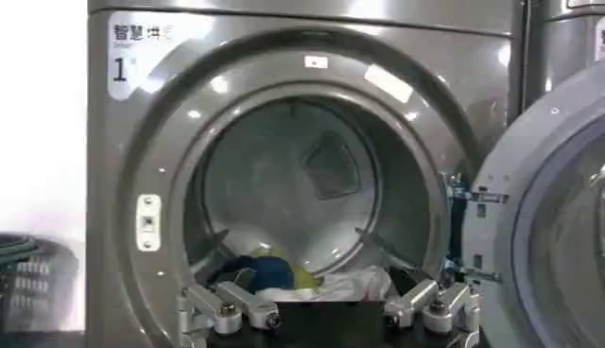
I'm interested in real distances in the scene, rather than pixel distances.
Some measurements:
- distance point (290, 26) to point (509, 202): 19.9 cm.
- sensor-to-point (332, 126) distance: 28.4 cm.
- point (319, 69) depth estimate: 24.0 cm.
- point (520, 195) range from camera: 19.9 cm.
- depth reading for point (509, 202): 20.1 cm.
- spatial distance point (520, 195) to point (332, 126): 15.2 cm.
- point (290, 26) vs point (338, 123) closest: Point (290, 26).
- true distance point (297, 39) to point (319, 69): 3.0 cm.
